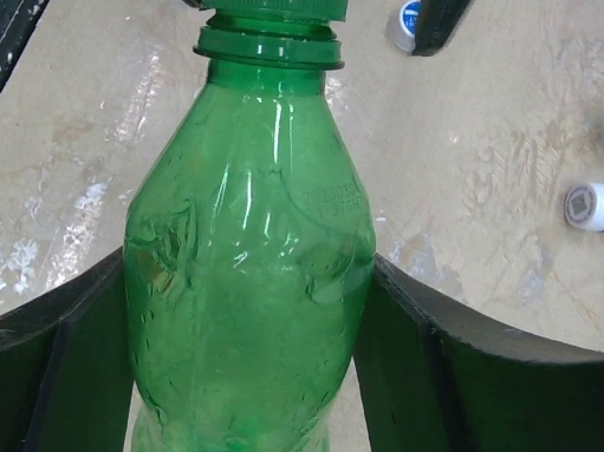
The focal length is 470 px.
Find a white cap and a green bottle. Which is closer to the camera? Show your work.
White cap: at (591, 205), depth ≈ 28.0 cm
Green bottle: at (249, 248), depth ≈ 9.2 cm
Compare the depths: 9.2 < 28.0
Closer: green bottle
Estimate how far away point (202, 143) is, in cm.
9.6
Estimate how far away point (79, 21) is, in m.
0.279
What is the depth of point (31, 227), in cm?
25.7
